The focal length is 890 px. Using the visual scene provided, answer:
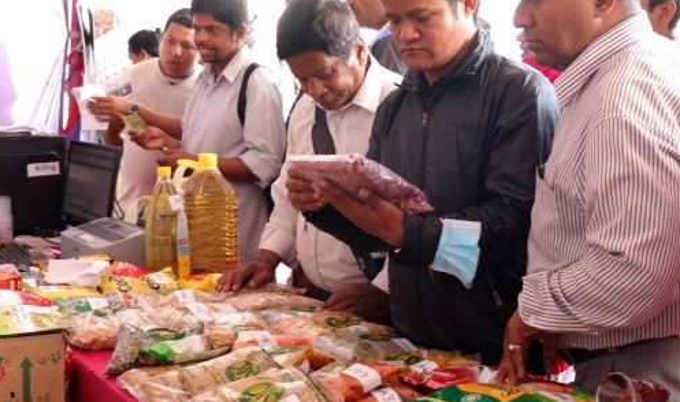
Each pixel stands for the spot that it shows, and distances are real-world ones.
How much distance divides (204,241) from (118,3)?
13.1 ft

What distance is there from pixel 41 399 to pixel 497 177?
1.12 meters

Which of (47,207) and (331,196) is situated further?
(47,207)

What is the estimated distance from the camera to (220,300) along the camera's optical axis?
257cm

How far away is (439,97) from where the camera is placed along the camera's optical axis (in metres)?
2.24

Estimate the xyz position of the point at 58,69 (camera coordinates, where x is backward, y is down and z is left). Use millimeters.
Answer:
(-5340, -803, 1715)

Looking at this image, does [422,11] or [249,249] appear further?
[249,249]

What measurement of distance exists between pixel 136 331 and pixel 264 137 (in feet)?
5.25

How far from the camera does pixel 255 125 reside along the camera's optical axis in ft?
11.7

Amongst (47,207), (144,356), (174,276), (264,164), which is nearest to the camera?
(144,356)

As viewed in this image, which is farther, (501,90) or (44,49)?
(44,49)

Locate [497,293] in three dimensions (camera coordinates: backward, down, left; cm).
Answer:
(-212, 22, -37)

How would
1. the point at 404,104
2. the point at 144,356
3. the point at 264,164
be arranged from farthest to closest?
1. the point at 264,164
2. the point at 404,104
3. the point at 144,356

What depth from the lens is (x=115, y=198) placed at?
3.82m

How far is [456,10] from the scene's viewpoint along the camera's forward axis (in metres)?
2.16

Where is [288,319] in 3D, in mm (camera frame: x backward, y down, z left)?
(-2310, 306, 135)

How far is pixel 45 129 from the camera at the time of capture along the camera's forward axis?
518 cm

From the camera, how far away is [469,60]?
2178mm

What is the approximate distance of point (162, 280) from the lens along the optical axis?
2.73 meters

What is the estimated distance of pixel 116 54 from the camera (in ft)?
19.9

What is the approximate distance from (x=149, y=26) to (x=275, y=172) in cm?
361

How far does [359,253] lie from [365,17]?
6.58ft

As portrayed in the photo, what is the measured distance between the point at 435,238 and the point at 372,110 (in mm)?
821
